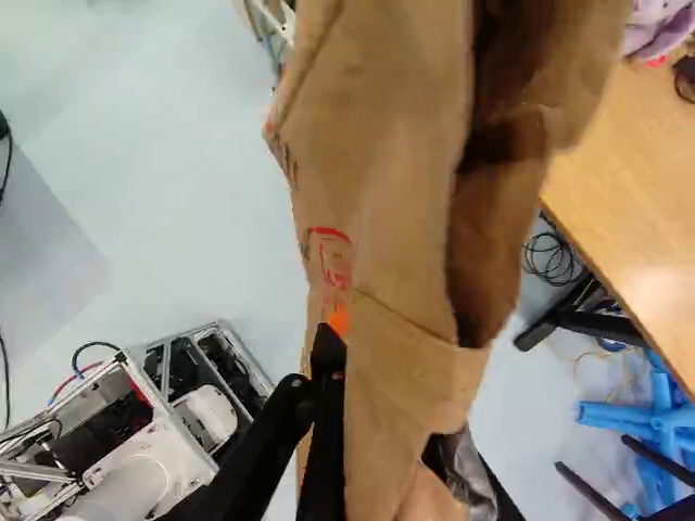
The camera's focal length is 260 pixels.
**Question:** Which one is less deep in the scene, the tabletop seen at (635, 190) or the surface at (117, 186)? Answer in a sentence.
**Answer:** Pretty sure it's the tabletop seen at (635, 190).

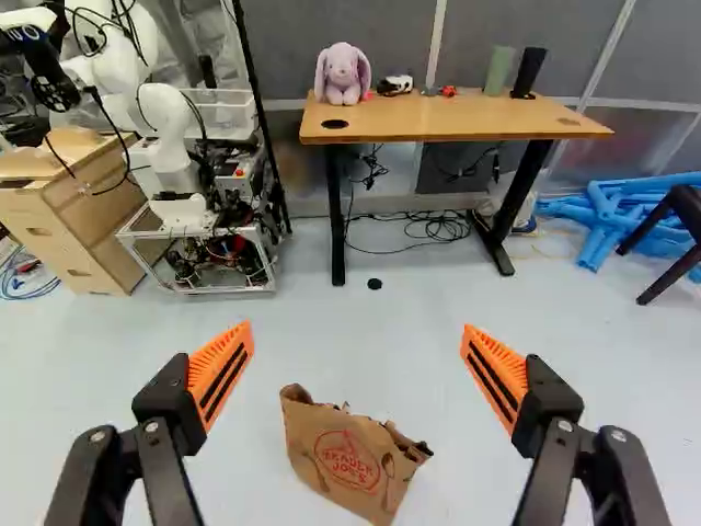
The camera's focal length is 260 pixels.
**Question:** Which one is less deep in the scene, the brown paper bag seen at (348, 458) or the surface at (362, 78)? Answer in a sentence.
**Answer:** Pretty sure it's the brown paper bag seen at (348, 458).

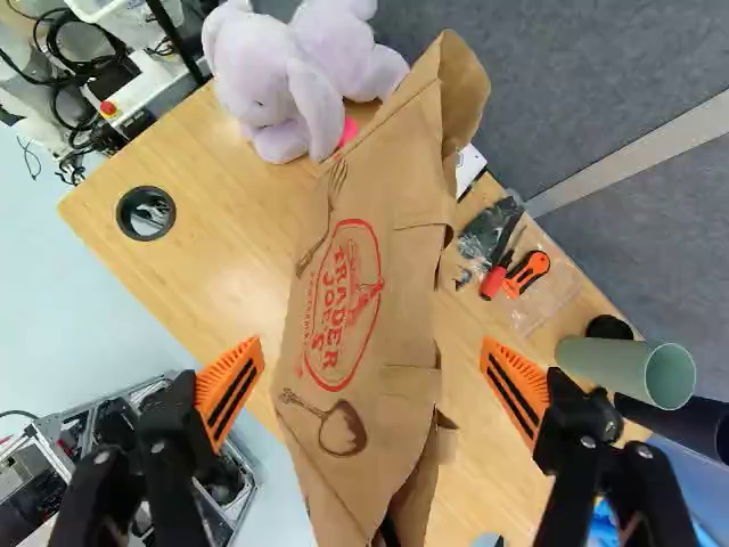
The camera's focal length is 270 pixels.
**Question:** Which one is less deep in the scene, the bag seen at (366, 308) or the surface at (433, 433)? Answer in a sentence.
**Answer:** Pretty sure it's the surface at (433, 433).

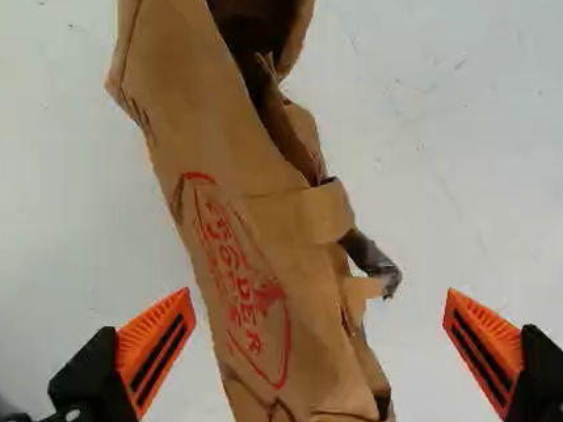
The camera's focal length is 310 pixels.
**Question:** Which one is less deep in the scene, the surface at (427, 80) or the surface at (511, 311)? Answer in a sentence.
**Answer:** Pretty sure it's the surface at (427, 80).

